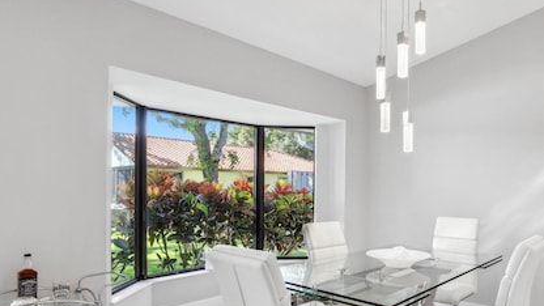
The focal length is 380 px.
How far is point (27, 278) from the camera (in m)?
2.04
